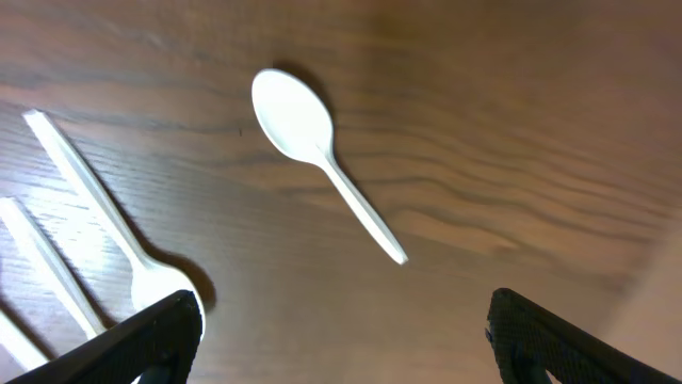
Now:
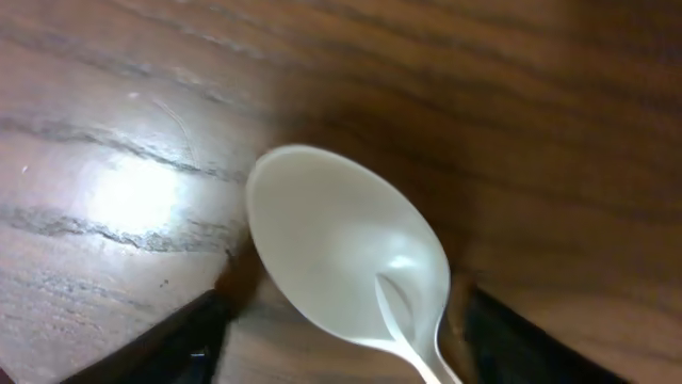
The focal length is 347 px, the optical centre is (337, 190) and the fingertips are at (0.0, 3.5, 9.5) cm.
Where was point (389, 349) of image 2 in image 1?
[311, 162]
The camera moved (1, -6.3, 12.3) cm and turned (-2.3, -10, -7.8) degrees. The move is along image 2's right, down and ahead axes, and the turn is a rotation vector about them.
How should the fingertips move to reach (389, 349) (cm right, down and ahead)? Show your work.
Match in image 1: (311, 162)
Lens distortion: small
Without the rotation = (311, 162) rotated by (2.3, 10, 7.8) degrees = (377, 149)
Shift in y = 149 - 349 = -200 px
Pixels from centre = 149 - 190 = -41 px
Depth = (focal length · move down - pixels from centre · move ahead) / shift = (347 · (-6.3) - (-41) · 12.3) / (-200) = (-2186.1 - (-504.3)) / (-200) = -1681.8 / (-200) = 8.4 cm
Right of the camera = (x - centre x) · depth / focal length = (389 - 337) · 8.4 / 347 = 1.3 cm
Down from the camera = (y - centre y) · depth / focal length = (349 - 190) · 8.4 / 347 = 3.8 cm
From the fingertips = (right, down, depth) - fingertips = (1.3, 3.8, 8.4) - (0.0, 3.5, 9.5) = (1.3, 0.3, -1.1) cm
Between the fingers? yes
